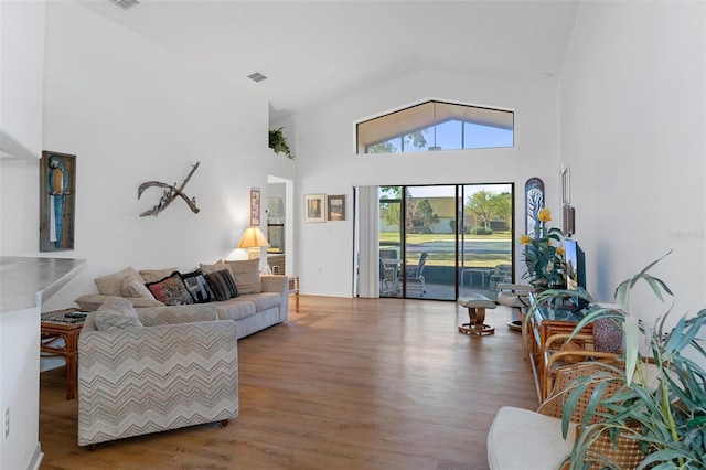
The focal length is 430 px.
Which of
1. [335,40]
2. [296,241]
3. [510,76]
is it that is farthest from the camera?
[296,241]

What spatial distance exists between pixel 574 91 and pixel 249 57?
404cm

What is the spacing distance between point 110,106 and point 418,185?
16.5 feet

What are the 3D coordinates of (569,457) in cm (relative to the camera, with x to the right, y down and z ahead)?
(65, 66, 128)

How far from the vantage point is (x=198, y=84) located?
5750mm

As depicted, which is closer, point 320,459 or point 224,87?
point 320,459

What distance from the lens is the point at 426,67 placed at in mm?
7348

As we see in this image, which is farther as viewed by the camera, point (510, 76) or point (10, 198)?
point (510, 76)

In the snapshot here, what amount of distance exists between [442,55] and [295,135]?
3.29 meters

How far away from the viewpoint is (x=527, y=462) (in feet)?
4.99

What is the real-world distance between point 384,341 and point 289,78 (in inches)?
167

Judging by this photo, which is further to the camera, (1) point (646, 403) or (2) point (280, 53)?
(2) point (280, 53)

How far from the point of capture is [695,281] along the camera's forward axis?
1.62 m

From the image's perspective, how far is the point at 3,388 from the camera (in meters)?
1.85

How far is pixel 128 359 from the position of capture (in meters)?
2.57

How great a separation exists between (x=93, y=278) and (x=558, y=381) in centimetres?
424

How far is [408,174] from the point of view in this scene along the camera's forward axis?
7789 mm

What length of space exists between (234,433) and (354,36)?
4.81 metres

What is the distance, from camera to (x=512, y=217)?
7.36 meters

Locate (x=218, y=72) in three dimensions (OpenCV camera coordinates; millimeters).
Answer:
(-1884, -2287, 6035)

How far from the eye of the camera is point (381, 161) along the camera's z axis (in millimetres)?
7977

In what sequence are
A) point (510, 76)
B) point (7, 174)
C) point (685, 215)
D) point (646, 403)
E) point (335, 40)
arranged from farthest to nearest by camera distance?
point (510, 76)
point (335, 40)
point (7, 174)
point (685, 215)
point (646, 403)

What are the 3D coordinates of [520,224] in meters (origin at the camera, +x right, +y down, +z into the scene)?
(2.80, -0.18, 7.20)
